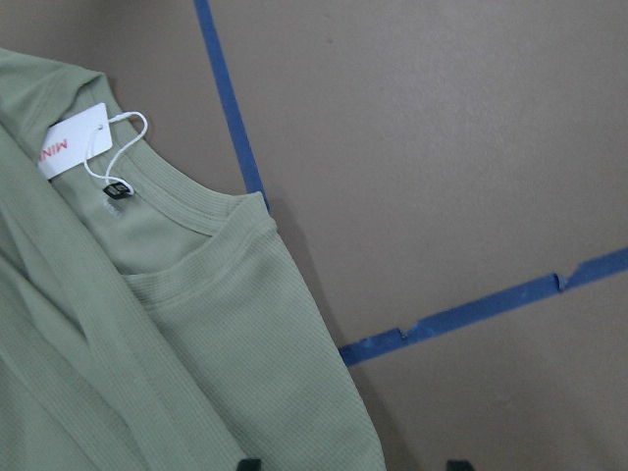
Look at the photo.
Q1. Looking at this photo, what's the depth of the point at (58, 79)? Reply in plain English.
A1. It's roughly 0.330 m from the lens.

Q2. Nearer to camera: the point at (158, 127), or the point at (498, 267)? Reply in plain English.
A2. I'd say the point at (498, 267).

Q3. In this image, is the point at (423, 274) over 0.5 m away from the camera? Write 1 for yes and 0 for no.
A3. 0

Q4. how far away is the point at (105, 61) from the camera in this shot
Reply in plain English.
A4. Estimated at 0.327 m.

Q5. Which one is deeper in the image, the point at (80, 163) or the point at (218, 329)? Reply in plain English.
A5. The point at (80, 163) is more distant.

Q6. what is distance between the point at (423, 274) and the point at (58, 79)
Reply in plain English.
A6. Estimated: 0.295 m.

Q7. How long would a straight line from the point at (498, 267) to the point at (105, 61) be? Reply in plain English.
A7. roughly 0.299 m

